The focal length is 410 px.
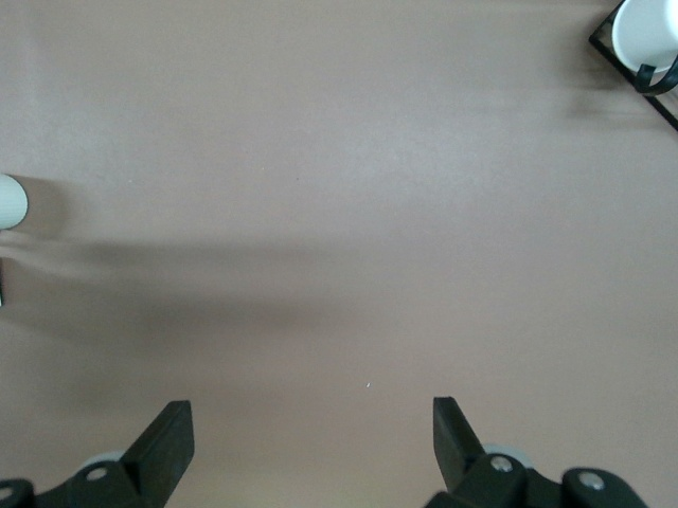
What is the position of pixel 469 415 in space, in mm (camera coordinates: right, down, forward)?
(191, 238, 608)

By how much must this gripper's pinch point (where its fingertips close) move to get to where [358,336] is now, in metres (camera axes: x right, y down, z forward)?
(0.035, 0.056, 0.429)

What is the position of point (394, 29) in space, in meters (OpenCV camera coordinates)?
(0.068, -0.293, 0.525)

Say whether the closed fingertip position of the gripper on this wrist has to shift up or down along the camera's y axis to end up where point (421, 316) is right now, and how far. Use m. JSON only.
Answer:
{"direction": "down", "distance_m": 0.028}

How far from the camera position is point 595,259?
1.862 ft

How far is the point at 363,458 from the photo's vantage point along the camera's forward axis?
624 millimetres

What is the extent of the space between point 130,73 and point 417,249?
1.484 feet

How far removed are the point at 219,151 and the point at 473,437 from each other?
0.52 meters

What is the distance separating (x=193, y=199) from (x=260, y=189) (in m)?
0.09

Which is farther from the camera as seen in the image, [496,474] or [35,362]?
[35,362]

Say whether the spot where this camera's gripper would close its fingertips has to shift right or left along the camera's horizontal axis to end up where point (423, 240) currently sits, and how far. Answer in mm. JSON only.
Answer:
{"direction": "right", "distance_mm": 124}

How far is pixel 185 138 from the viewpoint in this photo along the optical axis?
55.2cm

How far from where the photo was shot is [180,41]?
1.748ft

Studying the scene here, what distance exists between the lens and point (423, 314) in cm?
58.5

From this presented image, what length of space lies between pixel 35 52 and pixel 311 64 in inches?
14.44

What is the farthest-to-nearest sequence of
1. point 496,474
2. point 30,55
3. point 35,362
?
1. point 35,362
2. point 30,55
3. point 496,474

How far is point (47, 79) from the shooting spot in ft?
1.78

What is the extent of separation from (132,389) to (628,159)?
778 millimetres

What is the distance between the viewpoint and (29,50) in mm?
538

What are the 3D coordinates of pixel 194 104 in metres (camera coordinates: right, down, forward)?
(-0.197, -0.203, 0.545)

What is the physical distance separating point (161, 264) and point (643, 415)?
74.0cm

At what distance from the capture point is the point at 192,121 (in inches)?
21.60

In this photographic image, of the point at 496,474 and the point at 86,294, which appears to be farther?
the point at 86,294

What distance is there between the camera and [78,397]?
616 millimetres

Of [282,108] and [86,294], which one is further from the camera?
[86,294]

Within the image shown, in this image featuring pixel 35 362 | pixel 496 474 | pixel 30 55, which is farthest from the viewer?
pixel 35 362

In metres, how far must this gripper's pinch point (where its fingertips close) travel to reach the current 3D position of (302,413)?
0.49
